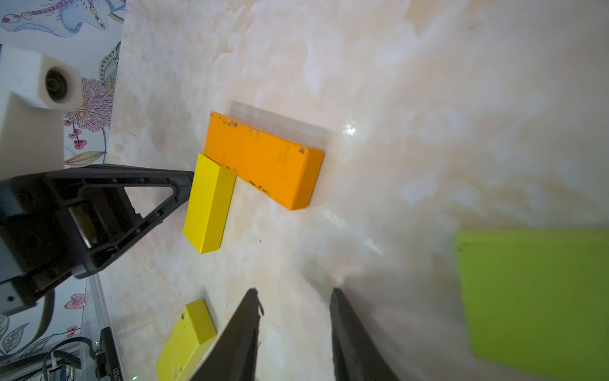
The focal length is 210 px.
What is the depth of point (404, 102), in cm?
8.2
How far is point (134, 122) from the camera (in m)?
0.297
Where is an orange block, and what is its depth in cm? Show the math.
Pixel: (280, 165)
Edge pixels: (251, 184), (268, 133)
Size in pixels = sqrt((268 - 251)**2 + (184 - 133)**2) = 54 px
Actual size ~ 2.6 cm
Distance = focal length * actual size / size in pixels = 210 * 2.6 / 54 = 10.1 cm
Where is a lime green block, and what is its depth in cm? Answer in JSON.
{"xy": [536, 275], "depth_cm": 5.1}
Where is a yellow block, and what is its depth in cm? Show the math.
Pixel: (214, 179)
Edge pixels: (199, 251), (217, 164)
Size in pixels = sqrt((217 - 199)**2 + (251 - 164)**2) = 89 px
Actual size ~ 5.9 cm
Distance = focal length * actual size / size in pixels = 210 * 5.9 / 89 = 13.9 cm
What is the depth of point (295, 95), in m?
0.115
